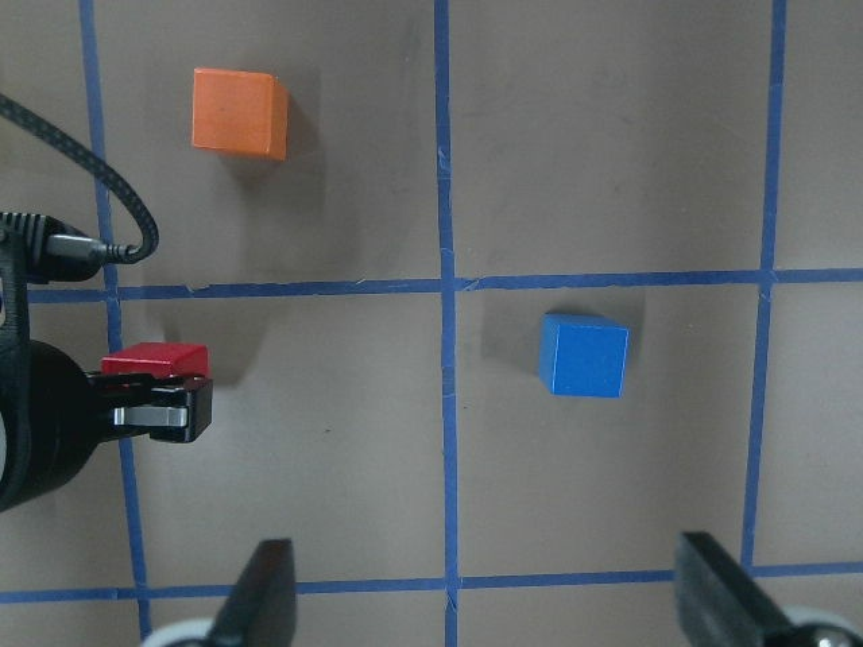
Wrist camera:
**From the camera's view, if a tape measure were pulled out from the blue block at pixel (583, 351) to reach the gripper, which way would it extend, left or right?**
left

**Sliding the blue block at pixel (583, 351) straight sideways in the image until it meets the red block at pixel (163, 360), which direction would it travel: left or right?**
left

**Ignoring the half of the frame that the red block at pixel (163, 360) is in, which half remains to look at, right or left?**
right

